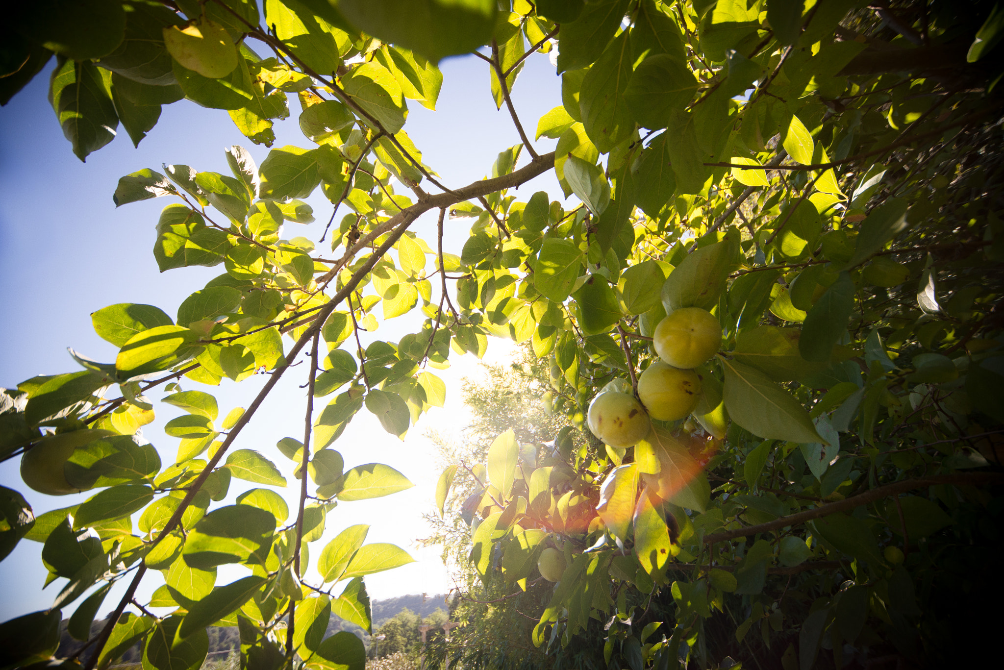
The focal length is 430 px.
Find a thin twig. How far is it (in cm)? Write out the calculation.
Pixel: (304, 481)
Edges: (289, 653), (319, 331)
Apparent size = √((319 − 289)² + (653 − 331)²) = 323 px
Physical size ≈ 33.0 cm
Distance = focal length × physical size / apparent size = 430 × 33.0 / 323 = 43.9 cm
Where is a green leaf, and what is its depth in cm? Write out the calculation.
Pixel: (608, 96)
Edges: (602, 153), (620, 33)
Apparent size = √((620 − 602)² + (153 − 33)²) = 121 px
Physical size ≈ 9.7 cm
Distance = focal length × physical size / apparent size = 430 × 9.7 / 121 = 34.5 cm
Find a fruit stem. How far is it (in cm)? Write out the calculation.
Pixel: (629, 359)
Edges: (618, 323), (637, 397)
Apparent size = √((637 − 618)² + (397 − 323)²) = 76 px
Physical size ≈ 6.9 cm
Distance = focal length × physical size / apparent size = 430 × 6.9 / 76 = 39.0 cm
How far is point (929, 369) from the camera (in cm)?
40.5
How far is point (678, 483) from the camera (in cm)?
38.6
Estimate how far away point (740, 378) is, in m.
0.34
